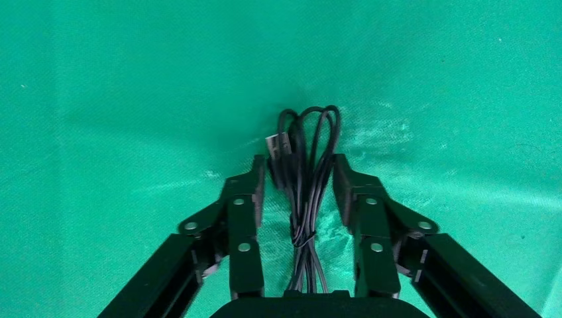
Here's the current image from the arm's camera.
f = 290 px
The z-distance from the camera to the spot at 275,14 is 155 millimetres.
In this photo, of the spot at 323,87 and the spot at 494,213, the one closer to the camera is the spot at 323,87.
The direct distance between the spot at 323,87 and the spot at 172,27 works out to 87 millimetres.
